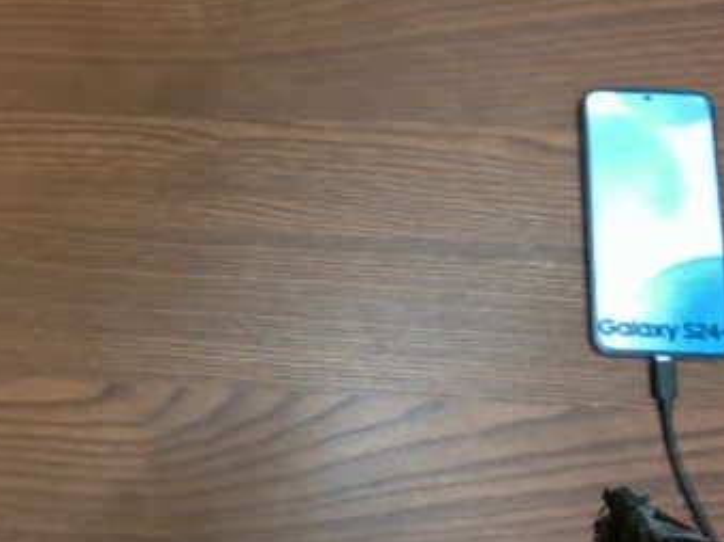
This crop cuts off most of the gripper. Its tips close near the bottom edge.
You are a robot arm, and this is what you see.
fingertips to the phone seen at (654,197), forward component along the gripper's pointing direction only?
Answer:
0.305 metres.
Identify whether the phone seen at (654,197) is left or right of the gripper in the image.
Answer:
Right.
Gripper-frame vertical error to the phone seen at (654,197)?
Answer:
0.055 metres down.
